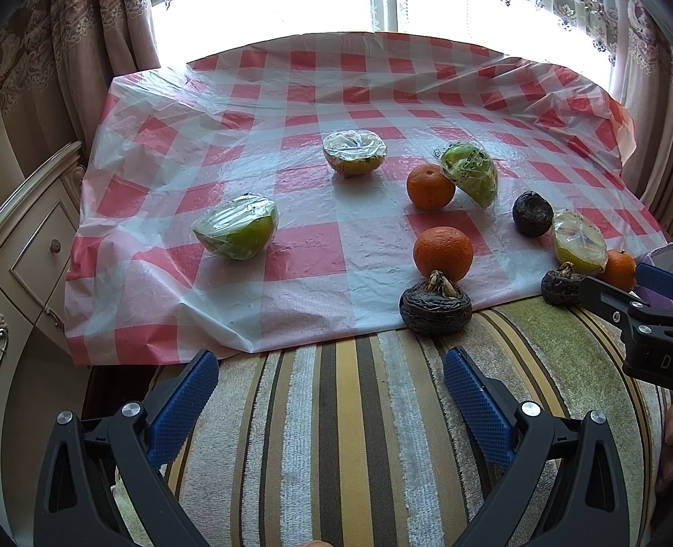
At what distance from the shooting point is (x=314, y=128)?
0.384 metres

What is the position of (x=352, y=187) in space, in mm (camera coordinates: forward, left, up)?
(256, -16, 83)

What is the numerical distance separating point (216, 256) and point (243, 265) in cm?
3.1

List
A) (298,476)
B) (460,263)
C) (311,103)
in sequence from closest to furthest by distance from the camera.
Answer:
(298,476), (460,263), (311,103)

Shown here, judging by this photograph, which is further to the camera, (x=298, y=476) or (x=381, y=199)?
(x=381, y=199)

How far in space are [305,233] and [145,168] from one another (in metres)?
0.252

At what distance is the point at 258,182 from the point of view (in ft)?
0.916

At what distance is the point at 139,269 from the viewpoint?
159 mm

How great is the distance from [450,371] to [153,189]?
0.364 metres

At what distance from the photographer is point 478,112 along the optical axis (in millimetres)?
463

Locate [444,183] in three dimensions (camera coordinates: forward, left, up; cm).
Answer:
(20.0, -8.6, 7.2)

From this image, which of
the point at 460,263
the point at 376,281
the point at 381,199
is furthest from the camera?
the point at 381,199

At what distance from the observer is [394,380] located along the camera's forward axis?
11.9cm

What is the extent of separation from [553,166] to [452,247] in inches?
13.30

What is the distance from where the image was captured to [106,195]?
0.234m

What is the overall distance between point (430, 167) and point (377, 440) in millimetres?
200

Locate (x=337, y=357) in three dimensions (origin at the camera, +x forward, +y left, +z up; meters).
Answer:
(0.139, -0.001, -0.044)

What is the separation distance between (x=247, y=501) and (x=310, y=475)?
0.097 ft

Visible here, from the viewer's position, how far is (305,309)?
0.535ft

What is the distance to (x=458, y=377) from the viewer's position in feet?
0.313

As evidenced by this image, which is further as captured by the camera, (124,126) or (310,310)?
(124,126)

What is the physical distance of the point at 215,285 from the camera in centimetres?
18.5

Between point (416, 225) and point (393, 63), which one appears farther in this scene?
point (393, 63)
